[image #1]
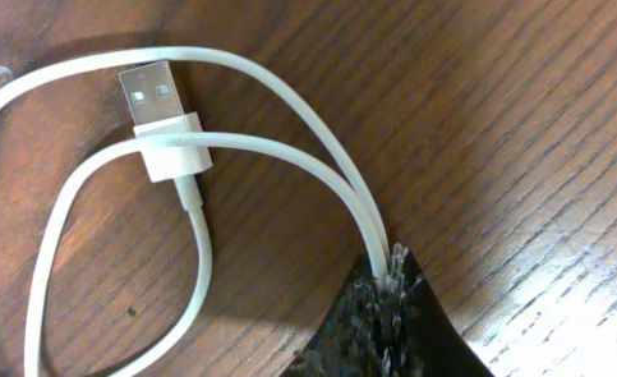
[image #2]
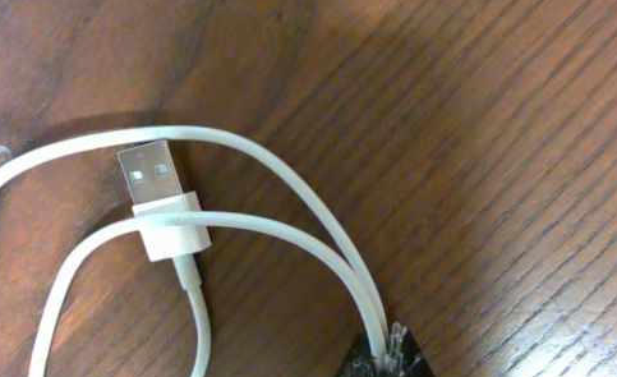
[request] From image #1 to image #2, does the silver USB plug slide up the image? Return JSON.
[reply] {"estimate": "no"}
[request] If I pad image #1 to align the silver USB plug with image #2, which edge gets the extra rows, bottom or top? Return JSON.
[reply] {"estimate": "top"}
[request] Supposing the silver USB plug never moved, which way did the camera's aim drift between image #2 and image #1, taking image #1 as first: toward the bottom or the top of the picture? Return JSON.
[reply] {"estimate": "the top"}
